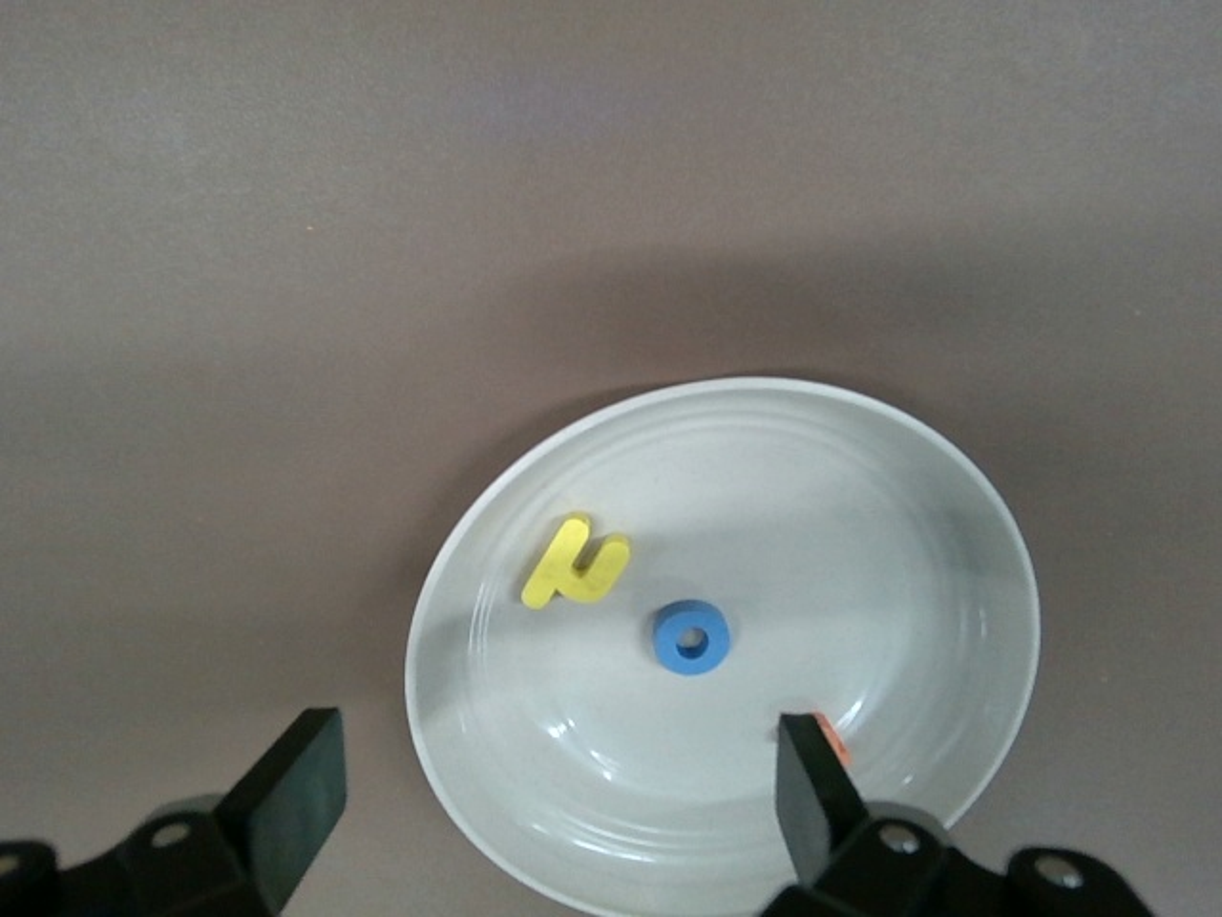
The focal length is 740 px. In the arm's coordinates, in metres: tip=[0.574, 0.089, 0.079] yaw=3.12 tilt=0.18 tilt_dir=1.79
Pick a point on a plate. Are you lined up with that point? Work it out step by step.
Plate: pixel (860, 558)
Where the gripper would land: (569, 585)
Gap right in the image ≈ 0.095 m
Gap up in the image ≈ 0.004 m
Image right, in the arm's axes = (cos(yaw), sin(yaw)) = (cos(3.12), sin(3.12)) = (-1.000, 0.022)
Image up, in the arm's axes = (-sin(yaw), cos(yaw)) = (-0.022, -1.000)
Move = gap right × image right + gap up × image up = 0.095 × (-1.000, 0.022) + 0.004 × (-0.022, -1.000) = (-0.095, -0.002) m
Goal = tip + move = (0.574, 0.089) + (-0.095, -0.002) = (0.479, 0.087) m
Length of the move = √((-0.095)² + (-0.002)²) = 0.095 m
Lined up (within 0.02 m)? 0.095 ≥ 0.02, so no
